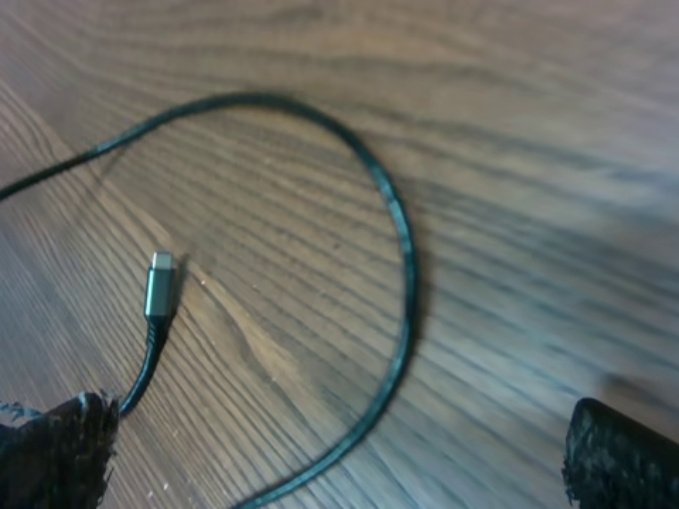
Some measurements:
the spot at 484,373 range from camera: 13.4 centimeters.
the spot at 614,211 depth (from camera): 12.2 centimeters.
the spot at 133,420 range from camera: 21.2 centimeters.
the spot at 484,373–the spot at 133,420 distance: 16.3 centimeters.
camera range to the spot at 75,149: 26.8 centimeters.
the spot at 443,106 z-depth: 15.1 centimeters.
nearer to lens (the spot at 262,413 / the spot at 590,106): The spot at 590,106.
